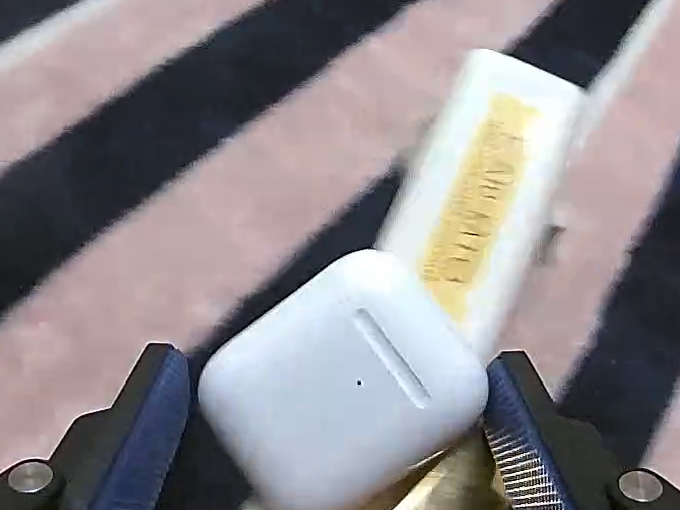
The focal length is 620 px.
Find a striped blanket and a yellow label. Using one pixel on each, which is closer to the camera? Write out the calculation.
Striped blanket: at (29, 33), depth ≈ 16.4 cm
Yellow label: at (486, 183), depth ≈ 13.8 cm
Depths: 13.8 < 16.4
Answer: yellow label
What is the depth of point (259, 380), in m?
0.113
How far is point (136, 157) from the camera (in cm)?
15.2
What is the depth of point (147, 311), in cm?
13.2
